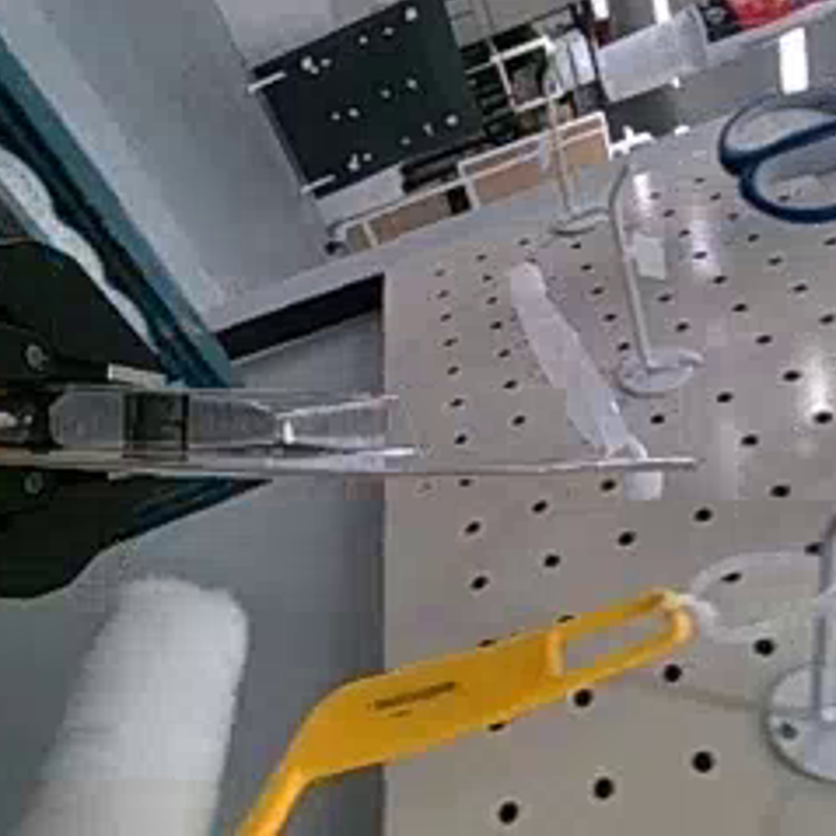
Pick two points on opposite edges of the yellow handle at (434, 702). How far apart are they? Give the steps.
Actual span ≈ 10.3 cm
Edge pixels: (268, 779), (679, 591)
Apparent span = √((679 - 268)² + (779 - 591)²) = 452 px
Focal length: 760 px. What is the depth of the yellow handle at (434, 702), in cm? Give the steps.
Distance = focal length × actual span / apparent span = 760 × 10.3 / 452 = 17.3 cm
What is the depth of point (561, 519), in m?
0.299
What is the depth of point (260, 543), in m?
0.397
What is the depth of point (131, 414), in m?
0.116
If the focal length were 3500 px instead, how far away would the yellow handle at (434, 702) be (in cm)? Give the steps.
Distance = focal length × actual span / apparent span = 3500 × 10.3 / 452 = 79.8 cm
